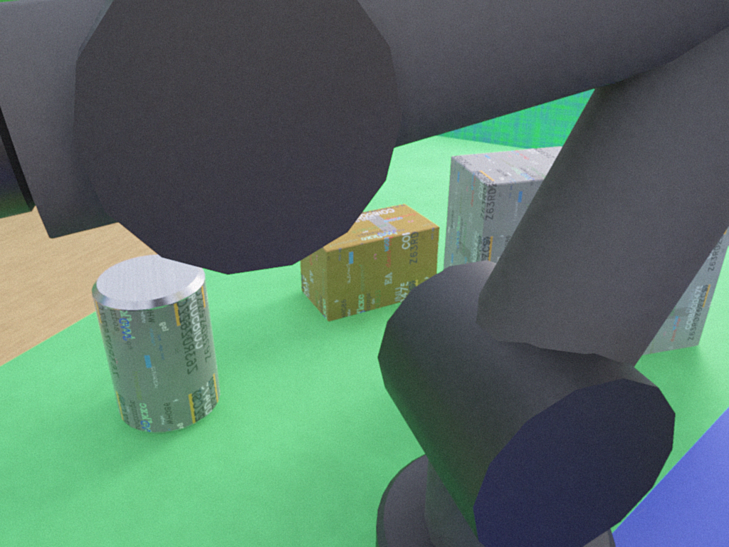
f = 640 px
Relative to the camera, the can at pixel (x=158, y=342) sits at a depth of 41.7 centimetres.
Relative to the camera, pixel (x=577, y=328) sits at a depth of 25.6 centimetres.
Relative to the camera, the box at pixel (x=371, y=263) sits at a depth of 58.1 centimetres.
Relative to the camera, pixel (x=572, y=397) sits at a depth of 23.8 centimetres.
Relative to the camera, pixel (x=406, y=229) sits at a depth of 59.3 centimetres.
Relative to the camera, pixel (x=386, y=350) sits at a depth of 32.6 centimetres.
